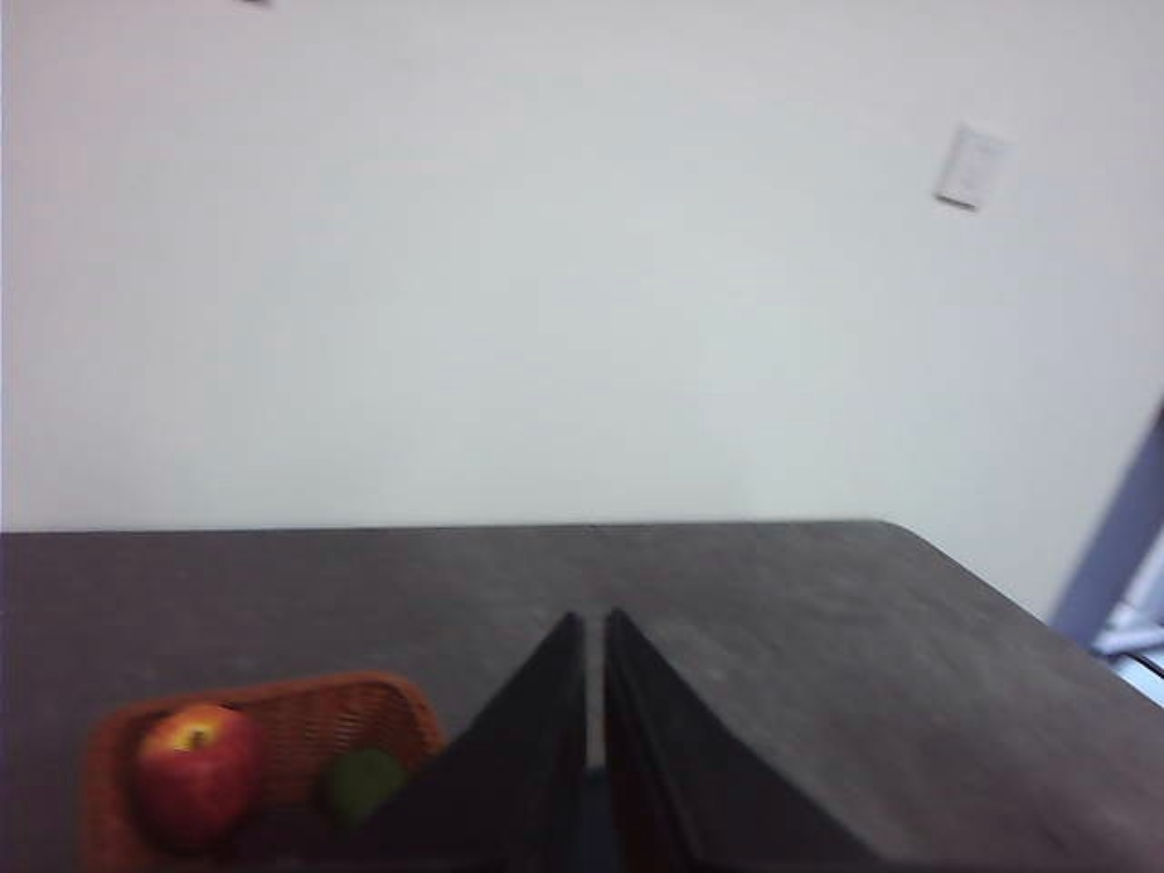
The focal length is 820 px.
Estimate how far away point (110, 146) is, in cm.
60.3
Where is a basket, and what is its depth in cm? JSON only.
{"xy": [324, 717], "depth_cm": 55.0}
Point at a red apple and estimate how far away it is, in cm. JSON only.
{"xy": [200, 759], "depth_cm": 44.8}
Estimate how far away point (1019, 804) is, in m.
0.727
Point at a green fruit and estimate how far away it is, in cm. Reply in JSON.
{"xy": [361, 777], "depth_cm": 48.6}
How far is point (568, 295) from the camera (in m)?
0.845
